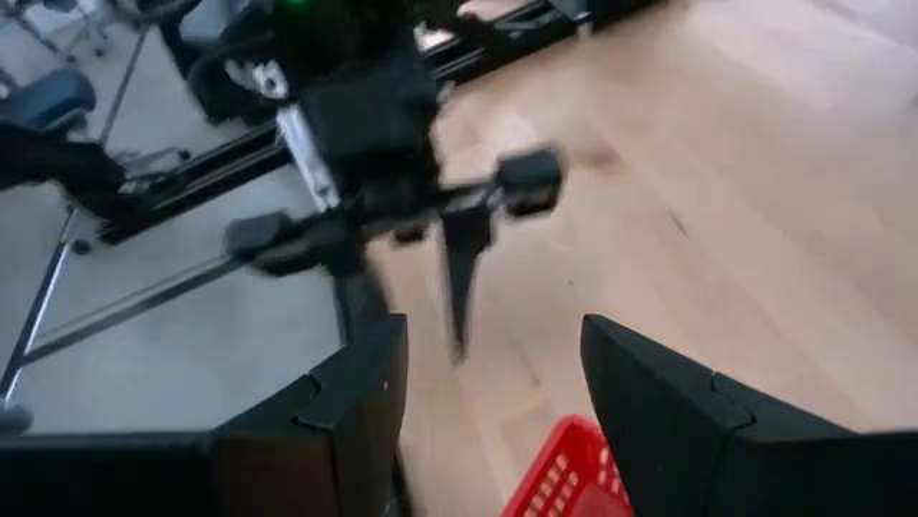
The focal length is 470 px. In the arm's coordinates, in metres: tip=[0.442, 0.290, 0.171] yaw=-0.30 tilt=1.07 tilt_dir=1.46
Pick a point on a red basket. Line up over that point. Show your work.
Red basket: pixel (571, 487)
Going straight down, the gripper lands at: (588, 493)
Gap right in the image: about -0.007 m
Gap up in the image: about 0.001 m
Image right, in the arm's axes = (cos(yaw), sin(yaw)) = (cos(-0.30), sin(-0.30)) = (0.955, -0.296)
Image up, in the arm's axes = (-sin(yaw), cos(yaw)) = (0.296, 0.955)
Move = gap right * image right + gap up * image up = -0.007 * (0.955, -0.296) + 0.001 * (0.296, 0.955) = (-0.006, 0.003) m
Target = tip + move = (0.442, 0.290) + (-0.006, 0.003) = (0.436, 0.293) m
Length of the move = sqrt((-0.006)^2 + 0.003^2) = 0.007 m
Lined up to begin with (within 0.02 m)? 0.007 < 0.02, so yes
